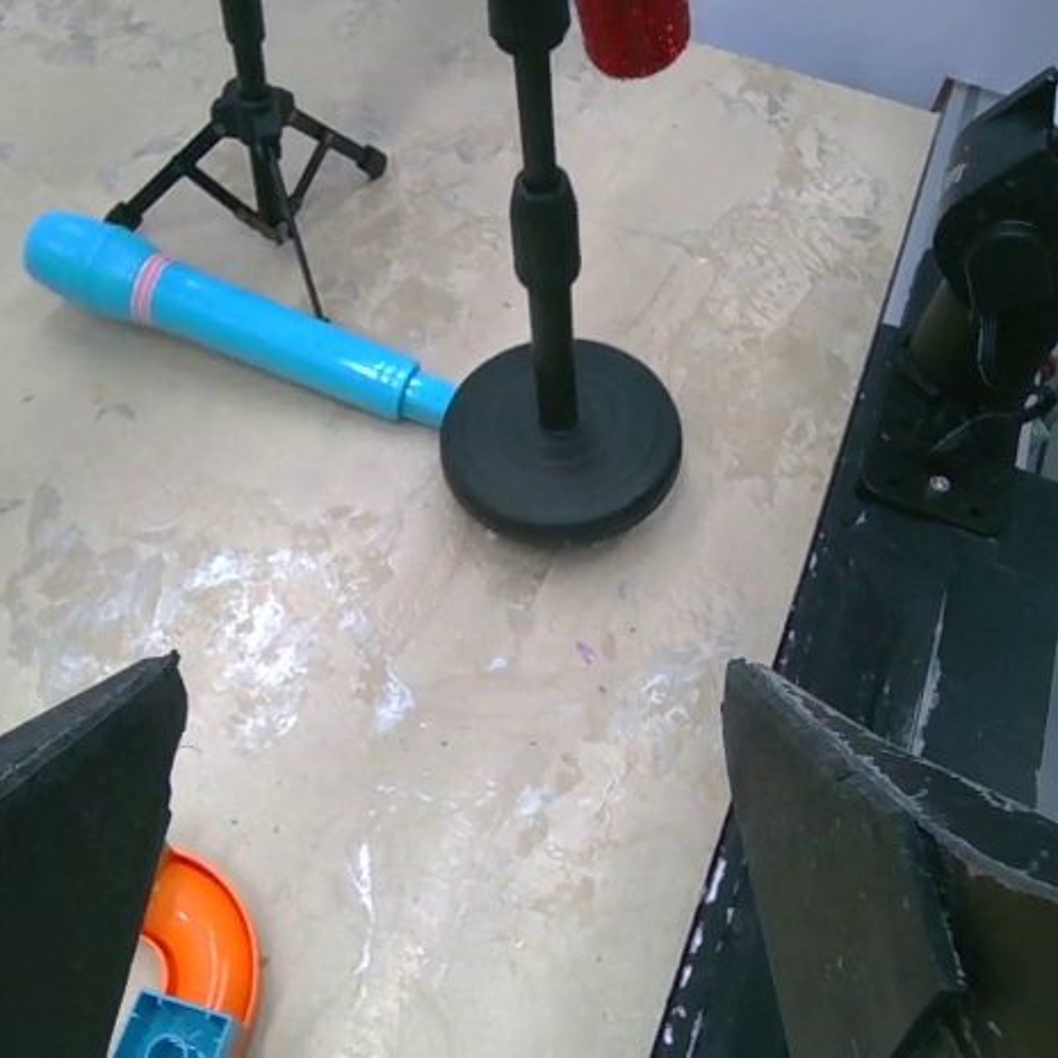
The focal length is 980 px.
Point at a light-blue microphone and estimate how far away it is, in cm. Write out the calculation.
Location: (222, 318)
Endpoints: (25, 237), (448, 406)
Span in the image = sqrt((448 - 25)^2 + (406 - 237)^2) = 456 px
True span ≈ 23.3 cm
Distance from the camera = focal length * true span / span in the image = 980 * 23.3 / 456 = 50.1 cm
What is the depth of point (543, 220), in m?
0.35
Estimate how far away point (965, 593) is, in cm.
44.5
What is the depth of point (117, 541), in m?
0.44
